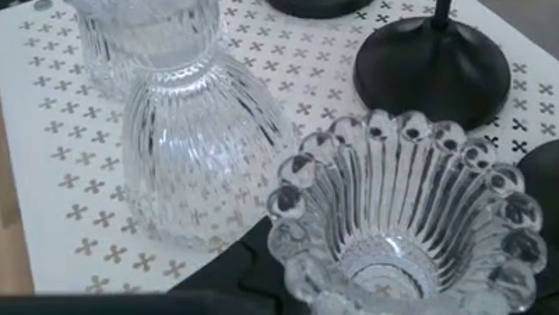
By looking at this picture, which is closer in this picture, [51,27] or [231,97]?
[231,97]

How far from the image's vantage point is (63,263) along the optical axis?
167 mm

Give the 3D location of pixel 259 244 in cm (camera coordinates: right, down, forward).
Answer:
(-0.3, 1.4, 7.7)

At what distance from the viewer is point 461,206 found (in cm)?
8.4

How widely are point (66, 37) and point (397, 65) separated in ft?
0.554

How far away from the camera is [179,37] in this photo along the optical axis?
0.120 m

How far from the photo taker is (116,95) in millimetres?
212

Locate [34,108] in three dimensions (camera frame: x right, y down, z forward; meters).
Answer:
(-0.107, -0.022, 0.213)

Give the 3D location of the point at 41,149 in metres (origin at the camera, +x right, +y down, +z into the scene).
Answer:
(-0.097, -0.004, 0.199)

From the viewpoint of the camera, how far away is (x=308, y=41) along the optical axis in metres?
0.221

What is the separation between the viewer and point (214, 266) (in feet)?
0.228

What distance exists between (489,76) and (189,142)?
0.396 feet

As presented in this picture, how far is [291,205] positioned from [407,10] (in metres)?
0.184

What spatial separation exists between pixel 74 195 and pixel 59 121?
1.65 inches

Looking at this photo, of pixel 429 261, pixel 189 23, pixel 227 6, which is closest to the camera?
pixel 429 261

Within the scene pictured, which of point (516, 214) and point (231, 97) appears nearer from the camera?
point (516, 214)

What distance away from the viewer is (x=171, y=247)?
6.54 inches

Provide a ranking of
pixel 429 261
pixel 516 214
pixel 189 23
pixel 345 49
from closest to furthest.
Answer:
1. pixel 516 214
2. pixel 429 261
3. pixel 189 23
4. pixel 345 49

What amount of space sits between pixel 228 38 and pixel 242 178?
9.3 cm

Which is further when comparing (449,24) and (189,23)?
(449,24)

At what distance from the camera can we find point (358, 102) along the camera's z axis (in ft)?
0.637

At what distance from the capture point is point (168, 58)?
0.126 meters
